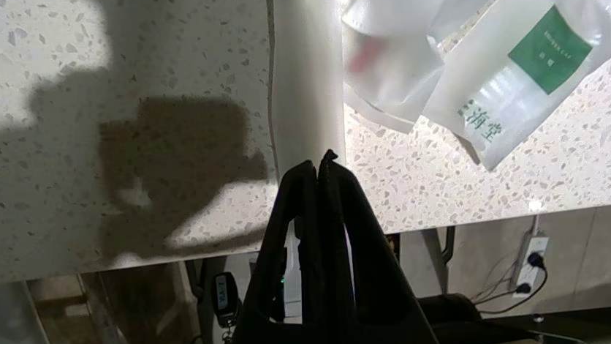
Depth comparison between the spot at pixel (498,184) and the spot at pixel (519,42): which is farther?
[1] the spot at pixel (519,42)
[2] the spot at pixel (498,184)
2
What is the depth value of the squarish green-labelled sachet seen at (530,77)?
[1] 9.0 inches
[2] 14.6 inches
1
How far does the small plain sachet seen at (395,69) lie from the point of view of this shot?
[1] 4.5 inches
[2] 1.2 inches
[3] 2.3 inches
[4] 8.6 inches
4
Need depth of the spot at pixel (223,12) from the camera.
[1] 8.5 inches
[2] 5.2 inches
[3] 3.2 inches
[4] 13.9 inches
1
